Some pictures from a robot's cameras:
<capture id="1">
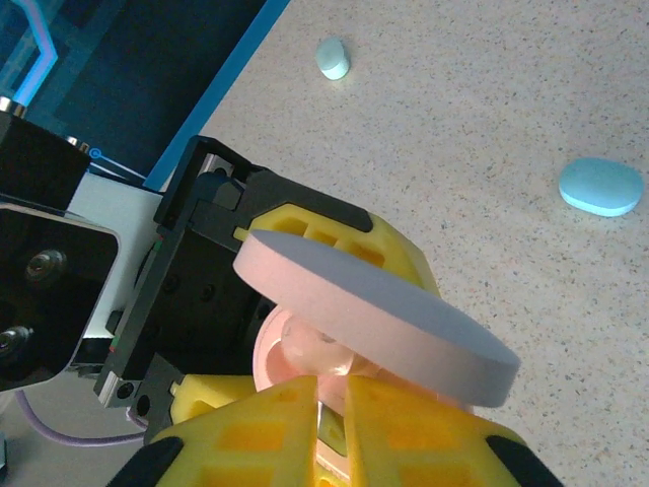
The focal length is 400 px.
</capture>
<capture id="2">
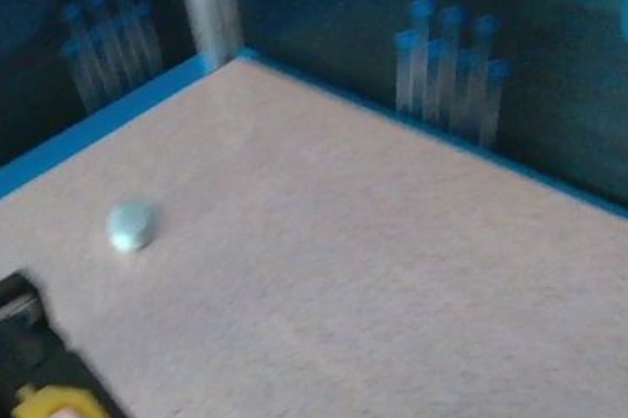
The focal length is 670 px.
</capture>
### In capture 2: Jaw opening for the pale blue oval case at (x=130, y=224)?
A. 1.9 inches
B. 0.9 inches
A. 1.9 inches

